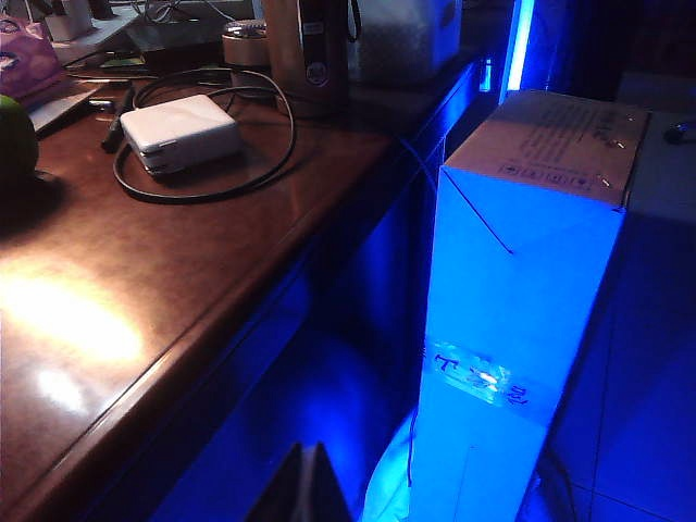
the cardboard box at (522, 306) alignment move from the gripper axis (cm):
right by 12.5, down by 13.2
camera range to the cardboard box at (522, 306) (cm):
35.5
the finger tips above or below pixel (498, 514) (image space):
above
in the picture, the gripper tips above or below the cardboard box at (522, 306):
below
